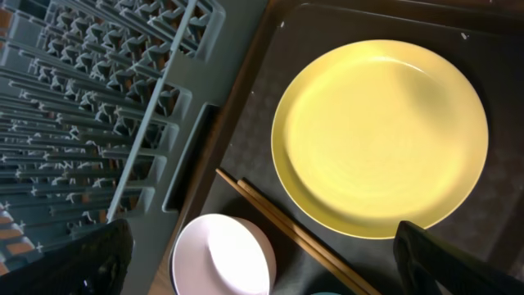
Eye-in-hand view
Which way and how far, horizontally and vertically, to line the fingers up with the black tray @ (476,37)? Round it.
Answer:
Right: 0.19 metres and up: 0.06 metres.
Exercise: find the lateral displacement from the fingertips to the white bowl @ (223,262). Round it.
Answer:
Left: 0.05 metres.
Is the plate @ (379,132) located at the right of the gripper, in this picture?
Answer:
Yes.
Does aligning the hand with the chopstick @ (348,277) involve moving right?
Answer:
Yes.
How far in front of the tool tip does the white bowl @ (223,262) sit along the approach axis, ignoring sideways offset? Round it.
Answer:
0.16 metres.
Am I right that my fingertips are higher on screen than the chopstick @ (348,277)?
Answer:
Yes.
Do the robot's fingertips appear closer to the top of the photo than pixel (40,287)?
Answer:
Yes.
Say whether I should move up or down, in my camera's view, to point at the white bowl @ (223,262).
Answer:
Down.
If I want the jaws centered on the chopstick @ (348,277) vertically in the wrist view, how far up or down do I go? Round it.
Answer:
Down: 0.15 metres.
